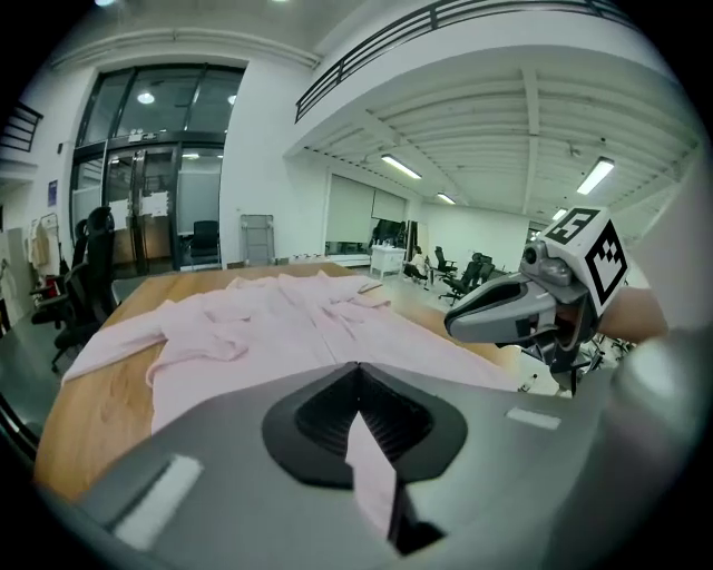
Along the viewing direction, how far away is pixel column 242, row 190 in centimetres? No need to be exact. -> Looking through the camera, pixel column 242, row 190 is about 266 cm away.
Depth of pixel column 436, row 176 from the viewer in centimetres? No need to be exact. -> Seen from the camera, pixel column 436, row 176 lies at a depth of 328 cm.
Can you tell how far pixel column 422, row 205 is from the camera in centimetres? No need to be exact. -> The photo places pixel column 422, row 205 at a depth of 623 cm.
